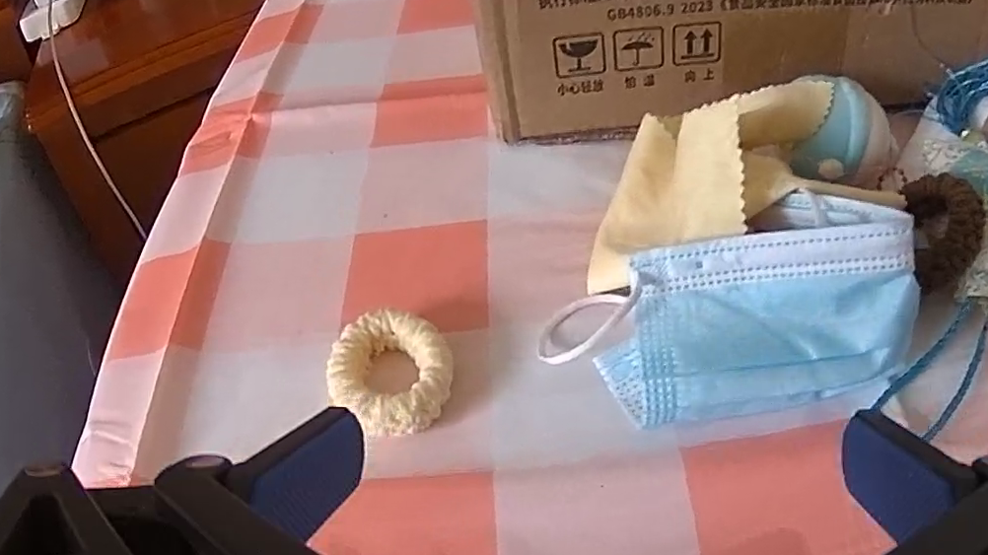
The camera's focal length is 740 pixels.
(1) Is the width of the blue face mask @ (796, 315) greater than 12 centimetres?
Solution: no
(2) Given the blue face mask @ (796, 315), is the wooden nightstand @ (144, 57) left or right of it in the image?
Solution: left
(3) Looking at this image, is the yellow cloth @ (697, 173) placed to the right or the left of the wooden nightstand @ (144, 57)?
Solution: right
(4) hey, quick one: if someone slid the blue face mask @ (796, 315) over to the wooden nightstand @ (144, 57), would it be getting closer to the camera or farther from it?
Solution: farther
(5) If someone dragged the yellow cloth @ (697, 173) to the wooden nightstand @ (144, 57), would that drag bring the object closer to the camera or farther from it?
Solution: farther
